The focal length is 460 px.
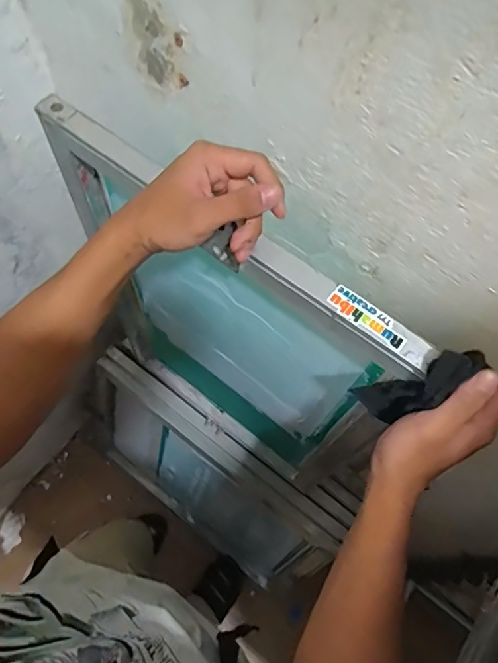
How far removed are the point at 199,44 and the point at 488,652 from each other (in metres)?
0.707

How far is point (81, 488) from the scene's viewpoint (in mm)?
1394

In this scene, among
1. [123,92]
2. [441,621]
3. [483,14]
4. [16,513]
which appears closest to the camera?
[483,14]

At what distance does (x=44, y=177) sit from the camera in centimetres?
73.3

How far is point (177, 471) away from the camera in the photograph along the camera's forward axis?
1204mm

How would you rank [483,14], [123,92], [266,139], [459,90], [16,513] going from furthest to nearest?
1. [16,513]
2. [123,92]
3. [266,139]
4. [459,90]
5. [483,14]

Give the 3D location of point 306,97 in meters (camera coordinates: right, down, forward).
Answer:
(0.049, -0.199, 0.390)

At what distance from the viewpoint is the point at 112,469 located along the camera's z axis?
4.630ft

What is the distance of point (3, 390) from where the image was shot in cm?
35.9

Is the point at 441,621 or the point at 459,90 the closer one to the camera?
the point at 459,90

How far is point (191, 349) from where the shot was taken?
795 millimetres

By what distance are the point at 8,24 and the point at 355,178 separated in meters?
0.479

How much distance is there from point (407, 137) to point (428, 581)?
107.3 centimetres

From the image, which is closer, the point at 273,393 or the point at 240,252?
the point at 240,252

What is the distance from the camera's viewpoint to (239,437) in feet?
3.284

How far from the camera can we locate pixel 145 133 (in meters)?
0.660

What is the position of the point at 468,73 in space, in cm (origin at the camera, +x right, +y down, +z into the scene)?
(14.0, -16.5, 29.3)

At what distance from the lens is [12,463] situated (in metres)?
1.268

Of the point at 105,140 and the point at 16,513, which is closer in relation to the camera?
the point at 105,140

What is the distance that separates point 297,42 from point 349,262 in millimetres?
224

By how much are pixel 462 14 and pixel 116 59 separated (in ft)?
1.492

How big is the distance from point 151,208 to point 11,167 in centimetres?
44.4

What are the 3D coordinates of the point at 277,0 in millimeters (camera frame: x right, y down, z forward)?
(22, -249, 345)
